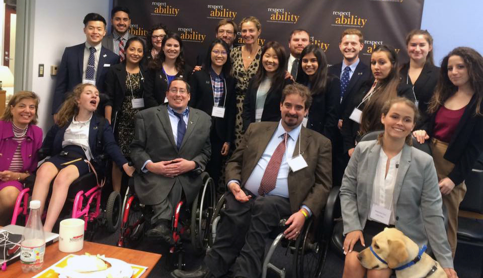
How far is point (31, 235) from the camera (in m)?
1.828
